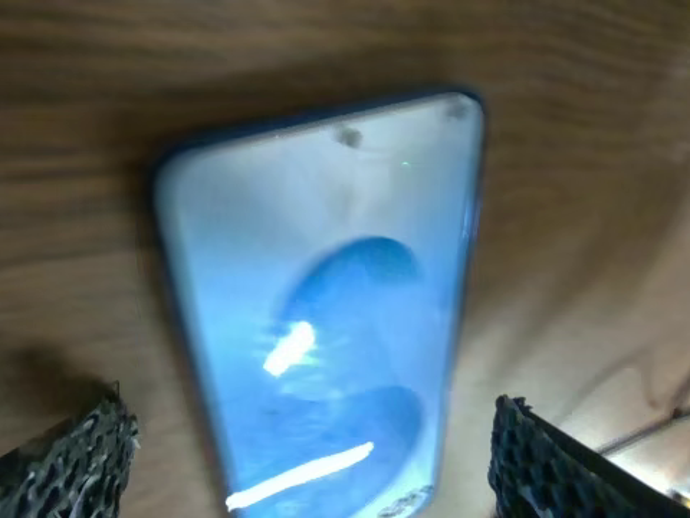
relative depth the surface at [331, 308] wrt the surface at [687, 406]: -36.9cm
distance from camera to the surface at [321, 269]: 9.9cm
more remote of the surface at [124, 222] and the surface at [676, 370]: the surface at [676, 370]
